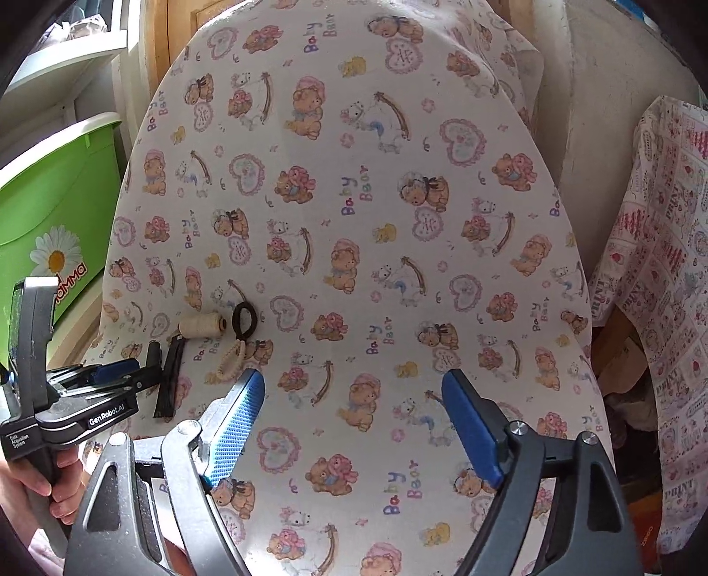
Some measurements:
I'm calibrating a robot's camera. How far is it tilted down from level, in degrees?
39
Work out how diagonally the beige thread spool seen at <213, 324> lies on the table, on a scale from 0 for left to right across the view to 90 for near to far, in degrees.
5
